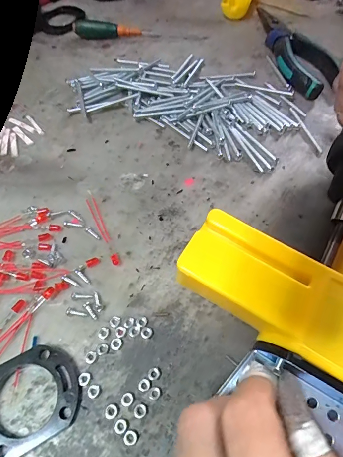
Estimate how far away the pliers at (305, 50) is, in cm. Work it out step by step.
Edge pixels: (257, 9), (337, 75)
Real size across the line of sight ~ 11.0 cm
Size in the image = sqrt((337 - 257)**2 + (75 - 9)**2) = 104 px
Focal length ~ 330 px
Depth = focal length * real size / size in the image = 330 * 11.0 / 104 = 34.9 cm
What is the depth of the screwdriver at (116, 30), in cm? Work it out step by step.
Edge pixels: (76, 34), (159, 34)
Real size across the line of sight ~ 9.5 cm
Size in the image = 159 - 76 = 83 px
Depth = focal length * real size / size in the image = 330 * 9.5 / 83 = 37.8 cm
